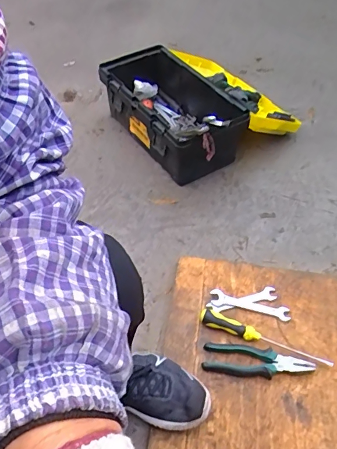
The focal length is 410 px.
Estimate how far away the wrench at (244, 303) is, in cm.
83.7
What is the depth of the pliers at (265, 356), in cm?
75.5
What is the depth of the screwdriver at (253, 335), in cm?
77.7
